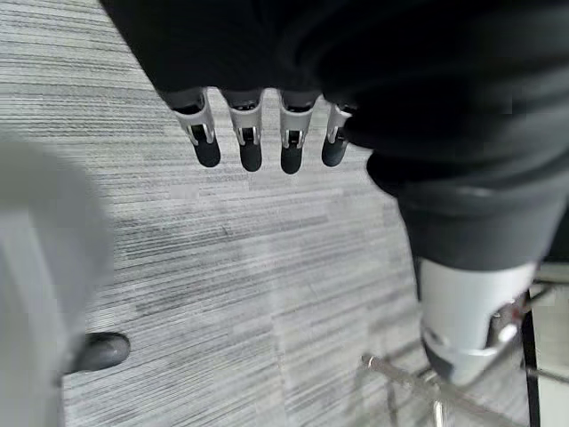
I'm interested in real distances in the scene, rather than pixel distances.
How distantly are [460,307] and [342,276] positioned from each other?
2.587ft

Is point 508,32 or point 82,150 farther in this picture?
point 82,150

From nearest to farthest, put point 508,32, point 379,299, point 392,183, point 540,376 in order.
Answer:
point 508,32
point 392,183
point 379,299
point 540,376

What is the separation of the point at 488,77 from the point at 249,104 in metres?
0.120

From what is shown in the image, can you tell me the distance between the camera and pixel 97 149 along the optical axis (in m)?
0.556

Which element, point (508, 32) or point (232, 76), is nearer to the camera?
point (508, 32)

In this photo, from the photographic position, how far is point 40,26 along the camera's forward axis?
0.523 metres

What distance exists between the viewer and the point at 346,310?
32.73 inches

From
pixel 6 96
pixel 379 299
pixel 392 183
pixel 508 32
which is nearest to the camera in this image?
pixel 508 32

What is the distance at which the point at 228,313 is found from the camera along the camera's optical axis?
25.93 inches

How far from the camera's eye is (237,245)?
679 millimetres

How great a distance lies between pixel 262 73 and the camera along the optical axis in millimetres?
75

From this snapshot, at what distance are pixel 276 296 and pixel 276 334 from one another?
9.7 centimetres

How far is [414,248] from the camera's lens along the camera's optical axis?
0.067 metres

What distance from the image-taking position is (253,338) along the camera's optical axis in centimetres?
68.5

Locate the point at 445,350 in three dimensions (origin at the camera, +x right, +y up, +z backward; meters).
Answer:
(0.042, -0.032, -0.075)

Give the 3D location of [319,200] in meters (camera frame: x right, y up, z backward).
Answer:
(0.085, 0.085, -0.809)

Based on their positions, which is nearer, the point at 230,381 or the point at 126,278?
the point at 126,278

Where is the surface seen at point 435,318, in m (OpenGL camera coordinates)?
(0.037, -0.023, -0.071)

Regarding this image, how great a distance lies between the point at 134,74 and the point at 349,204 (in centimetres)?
63.3

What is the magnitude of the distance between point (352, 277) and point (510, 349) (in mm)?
1007

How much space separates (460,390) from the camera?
3.526 feet

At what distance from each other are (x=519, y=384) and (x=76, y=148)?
6.187 feet
